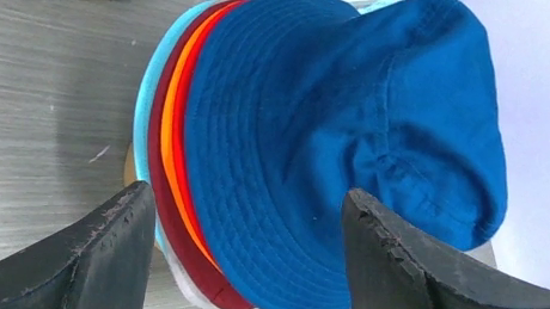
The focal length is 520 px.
the royal blue hat @ [344, 144] side relative to gripper (left/right) ... right
TCP advance needed to reach the royal blue hat @ [344, 144] (centimetres) ... 9.5
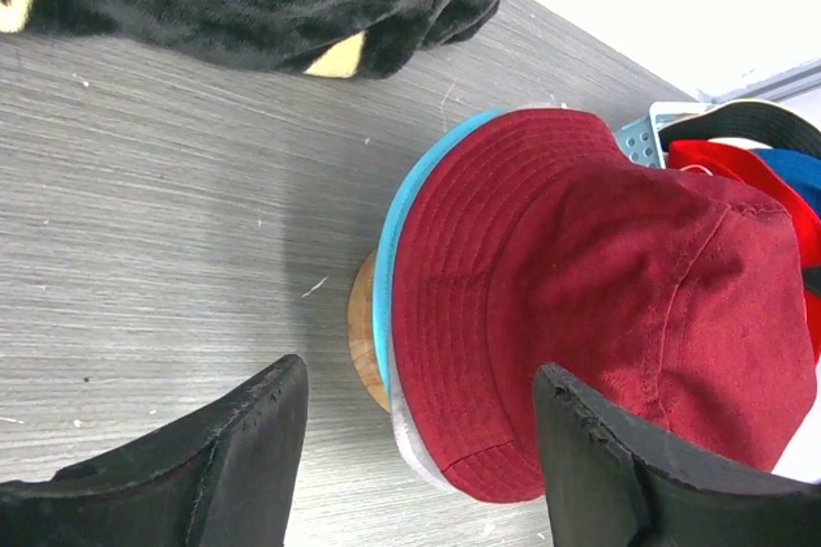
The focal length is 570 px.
the teal brim @ [383, 275] side relative to gripper (left/right) ... left
TCP advance needed to reach the grey brim @ [415, 443] (centimetres) ... 5.4
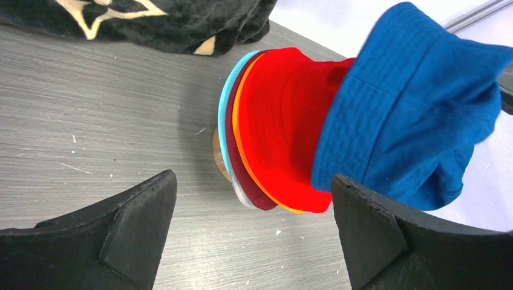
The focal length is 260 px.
the red hat @ [284, 121] side relative to gripper (left/right) ... right
TCP advance needed to reach the red hat @ [284, 121] (centimetres) ... 13.8
